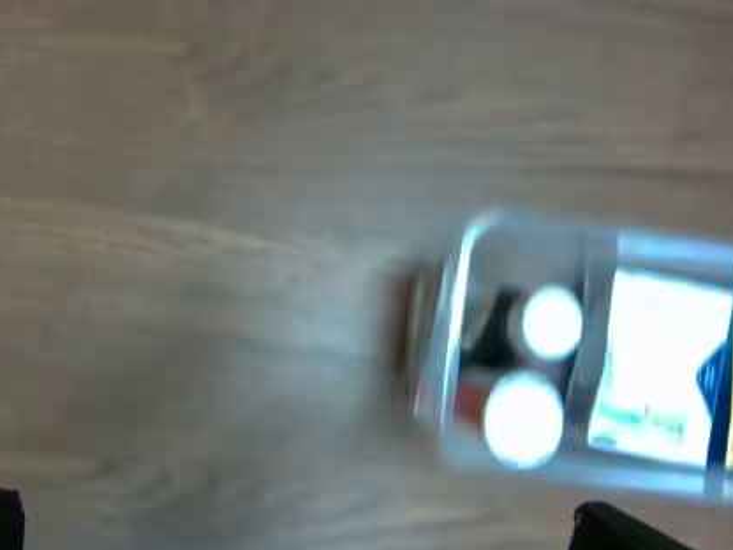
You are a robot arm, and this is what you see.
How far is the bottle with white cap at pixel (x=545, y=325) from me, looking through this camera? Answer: Roughly 26.9 centimetres
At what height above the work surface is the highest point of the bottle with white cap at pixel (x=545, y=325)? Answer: Roughly 12.0 centimetres
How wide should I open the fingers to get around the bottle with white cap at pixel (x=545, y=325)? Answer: Roughly 3.4 centimetres
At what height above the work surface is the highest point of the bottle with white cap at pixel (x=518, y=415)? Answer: Roughly 14.1 centimetres
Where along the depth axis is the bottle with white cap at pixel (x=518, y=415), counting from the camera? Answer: Roughly 24.4 centimetres
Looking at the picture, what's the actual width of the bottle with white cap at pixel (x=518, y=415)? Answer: Roughly 4.3 centimetres
